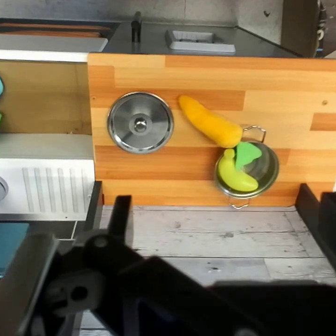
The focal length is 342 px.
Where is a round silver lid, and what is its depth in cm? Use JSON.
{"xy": [150, 110], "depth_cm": 48.9}
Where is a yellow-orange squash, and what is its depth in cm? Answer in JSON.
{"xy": [210, 123], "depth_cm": 46.6}
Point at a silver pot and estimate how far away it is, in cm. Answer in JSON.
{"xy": [268, 164], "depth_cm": 51.9}
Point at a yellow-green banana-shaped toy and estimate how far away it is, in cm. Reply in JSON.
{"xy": [237, 176], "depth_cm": 50.8}
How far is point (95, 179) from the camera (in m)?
0.556
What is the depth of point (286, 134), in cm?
52.4
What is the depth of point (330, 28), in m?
0.913
